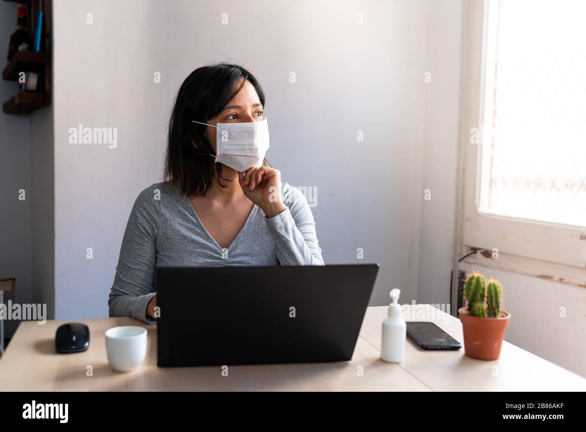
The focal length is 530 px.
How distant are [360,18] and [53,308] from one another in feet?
6.40

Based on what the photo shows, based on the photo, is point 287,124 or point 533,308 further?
point 287,124

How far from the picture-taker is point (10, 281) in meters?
2.96

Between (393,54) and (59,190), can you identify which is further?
(393,54)

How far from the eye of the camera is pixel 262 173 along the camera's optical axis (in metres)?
1.66

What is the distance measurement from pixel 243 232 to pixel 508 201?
123cm

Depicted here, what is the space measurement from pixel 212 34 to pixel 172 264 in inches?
48.0

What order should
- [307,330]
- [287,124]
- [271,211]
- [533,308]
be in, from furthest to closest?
1. [287,124]
2. [533,308]
3. [271,211]
4. [307,330]

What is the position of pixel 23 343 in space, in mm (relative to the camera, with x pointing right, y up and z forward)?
(-611, -288, 1206)

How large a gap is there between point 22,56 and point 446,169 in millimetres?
1993

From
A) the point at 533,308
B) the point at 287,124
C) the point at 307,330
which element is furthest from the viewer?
the point at 287,124

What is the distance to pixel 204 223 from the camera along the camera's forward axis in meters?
1.71

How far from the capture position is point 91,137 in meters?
2.22

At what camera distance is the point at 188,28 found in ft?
7.71

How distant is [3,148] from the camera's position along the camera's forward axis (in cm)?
323

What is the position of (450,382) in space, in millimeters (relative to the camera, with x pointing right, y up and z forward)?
(306, -322, 1034)

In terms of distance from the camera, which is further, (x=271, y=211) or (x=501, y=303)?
(x=271, y=211)

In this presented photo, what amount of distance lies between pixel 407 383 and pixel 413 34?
213 cm

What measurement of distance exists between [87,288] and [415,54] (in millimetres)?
1941

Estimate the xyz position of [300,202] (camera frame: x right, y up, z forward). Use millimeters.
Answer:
(27, 47, 1846)

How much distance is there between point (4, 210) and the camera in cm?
327

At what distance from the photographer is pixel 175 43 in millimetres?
2332

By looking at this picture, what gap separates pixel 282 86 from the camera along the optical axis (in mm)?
2531
